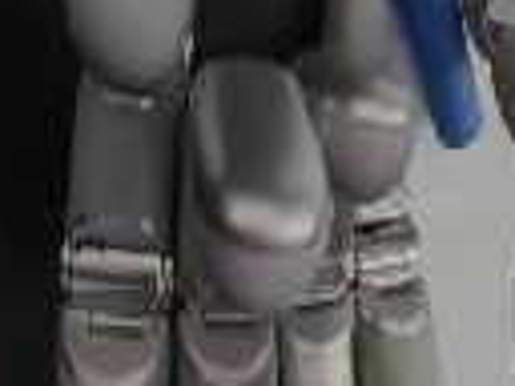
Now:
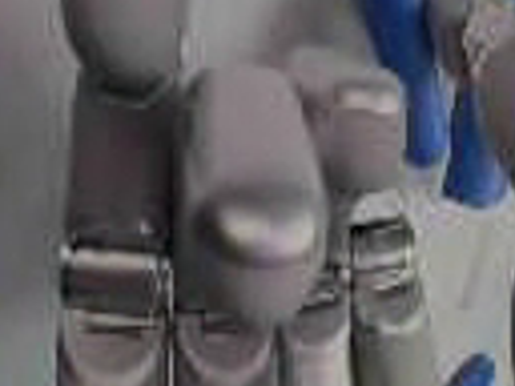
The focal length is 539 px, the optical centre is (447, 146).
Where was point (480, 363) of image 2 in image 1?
out of view
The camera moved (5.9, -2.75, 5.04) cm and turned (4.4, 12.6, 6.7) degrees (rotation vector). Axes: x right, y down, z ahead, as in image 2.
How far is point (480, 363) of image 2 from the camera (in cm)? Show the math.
Same point in image 1: out of view, so can't triangulate
Depth ≈ 31.8 cm
